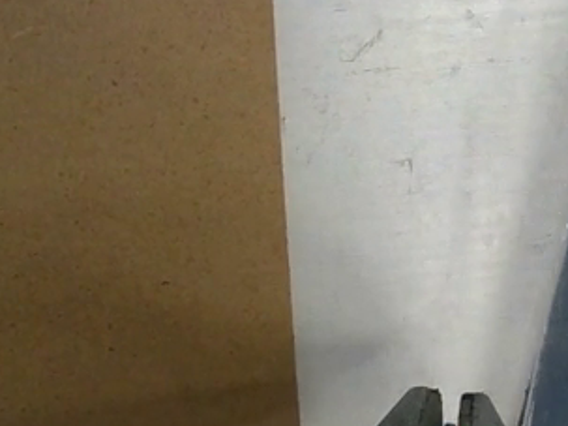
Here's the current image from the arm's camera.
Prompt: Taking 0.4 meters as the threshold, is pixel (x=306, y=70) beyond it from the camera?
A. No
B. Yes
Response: A

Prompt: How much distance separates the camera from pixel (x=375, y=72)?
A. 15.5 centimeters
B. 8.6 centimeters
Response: A

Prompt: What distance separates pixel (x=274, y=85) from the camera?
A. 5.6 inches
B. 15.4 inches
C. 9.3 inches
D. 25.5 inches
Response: A

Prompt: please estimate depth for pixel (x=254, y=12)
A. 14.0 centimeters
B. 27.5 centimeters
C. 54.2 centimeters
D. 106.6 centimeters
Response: A

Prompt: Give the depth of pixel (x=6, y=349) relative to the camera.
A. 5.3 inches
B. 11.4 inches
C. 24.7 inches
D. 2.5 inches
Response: A

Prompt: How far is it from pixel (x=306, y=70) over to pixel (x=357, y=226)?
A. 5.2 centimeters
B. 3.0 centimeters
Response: B

